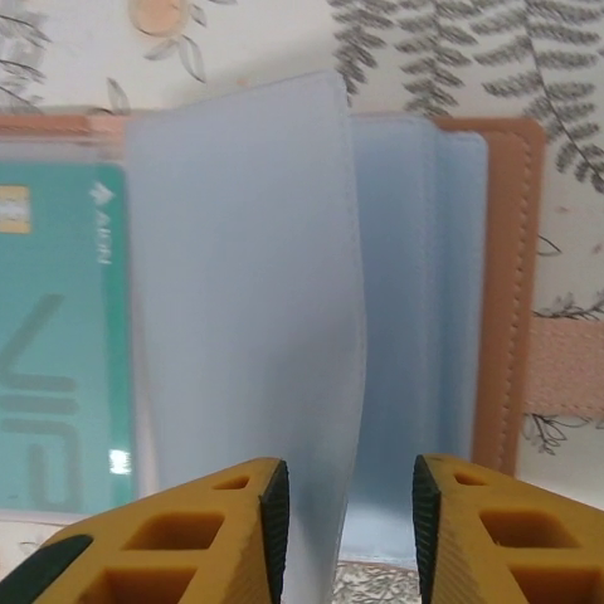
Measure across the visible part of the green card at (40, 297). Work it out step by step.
Actual size ≈ 9.5 cm
Endpoints: (40, 140), (40, 510)
Size in pixels = 510 - 140 = 370 px
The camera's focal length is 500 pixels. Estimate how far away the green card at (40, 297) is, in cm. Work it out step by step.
Distance = focal length × actual size / size in pixels = 500 × 9.5 / 370 = 12.8 cm
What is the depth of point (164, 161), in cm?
10.7
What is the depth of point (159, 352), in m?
0.12
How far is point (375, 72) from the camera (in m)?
0.11
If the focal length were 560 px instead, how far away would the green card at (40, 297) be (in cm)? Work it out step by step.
Distance = focal length × actual size / size in pixels = 560 × 9.5 / 370 = 14.4 cm
